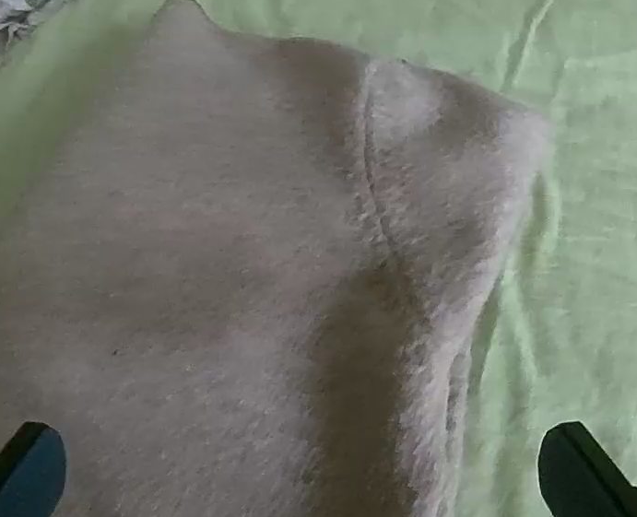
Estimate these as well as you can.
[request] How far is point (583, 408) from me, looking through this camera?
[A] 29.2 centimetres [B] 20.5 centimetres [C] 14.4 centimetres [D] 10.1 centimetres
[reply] B
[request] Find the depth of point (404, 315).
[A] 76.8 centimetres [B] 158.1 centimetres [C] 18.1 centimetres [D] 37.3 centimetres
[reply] C
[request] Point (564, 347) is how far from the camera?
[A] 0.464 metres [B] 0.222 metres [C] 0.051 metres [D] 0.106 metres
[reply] B
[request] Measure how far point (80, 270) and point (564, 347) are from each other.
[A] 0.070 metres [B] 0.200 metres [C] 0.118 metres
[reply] B
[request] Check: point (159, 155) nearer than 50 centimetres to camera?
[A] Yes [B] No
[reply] A
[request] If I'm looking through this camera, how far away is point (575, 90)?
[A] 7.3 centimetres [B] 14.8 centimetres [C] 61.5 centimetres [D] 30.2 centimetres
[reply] D
